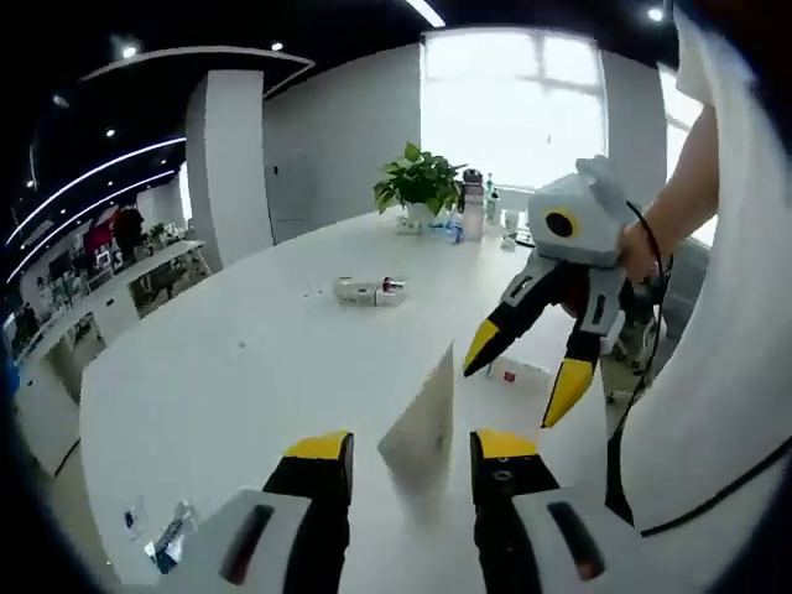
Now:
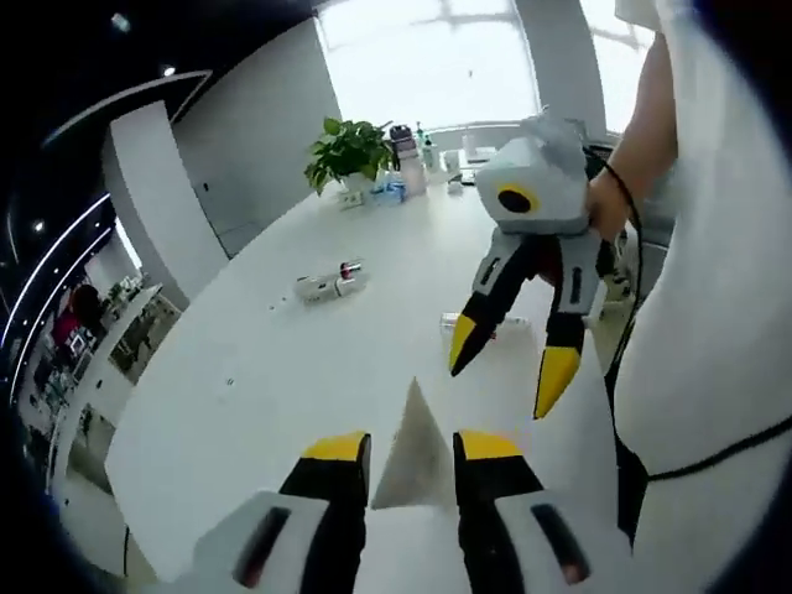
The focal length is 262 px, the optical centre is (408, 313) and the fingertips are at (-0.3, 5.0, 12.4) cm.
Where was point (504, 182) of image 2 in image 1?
[554, 205]
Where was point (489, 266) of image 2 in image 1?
[520, 284]
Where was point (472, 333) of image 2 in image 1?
[493, 337]
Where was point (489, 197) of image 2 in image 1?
[537, 218]
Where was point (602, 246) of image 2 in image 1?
[625, 283]
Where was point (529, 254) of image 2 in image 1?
[559, 279]
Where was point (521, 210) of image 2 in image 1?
[563, 235]
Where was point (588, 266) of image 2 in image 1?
[611, 296]
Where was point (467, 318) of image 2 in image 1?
[491, 323]
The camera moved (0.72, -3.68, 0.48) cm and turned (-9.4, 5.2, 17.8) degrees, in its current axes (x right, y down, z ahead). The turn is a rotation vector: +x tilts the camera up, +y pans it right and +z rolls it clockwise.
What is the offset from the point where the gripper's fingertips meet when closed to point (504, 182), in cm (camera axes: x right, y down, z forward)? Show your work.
Same point in image 1: (554, 205)
Lens distortion: too large to triangulate
Depth by eye ~ 14.0 cm
Right of the camera ~ 5.9 cm
Down from the camera ~ -8.1 cm
From the fingertips = (right, down, depth) - fingertips = (5.9, -8.1, 14.0) - (-0.3, 5.0, 12.4) = (6.2, -13.1, 1.6) cm
Would the fingertips close on that exact spot? no
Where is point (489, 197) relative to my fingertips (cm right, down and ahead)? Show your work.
Same point in image 1: (537, 218)
Lens distortion: too large to triangulate
Depth by eye ~ 15.9 cm
Right of the camera ~ 5.5 cm
Down from the camera ~ -7.9 cm
From the fingertips = (right, down, depth) - fingertips = (5.5, -7.9, 15.9) - (-0.3, 5.0, 12.4) = (5.8, -12.9, 3.5) cm
Would the fingertips close on that exact spot? no
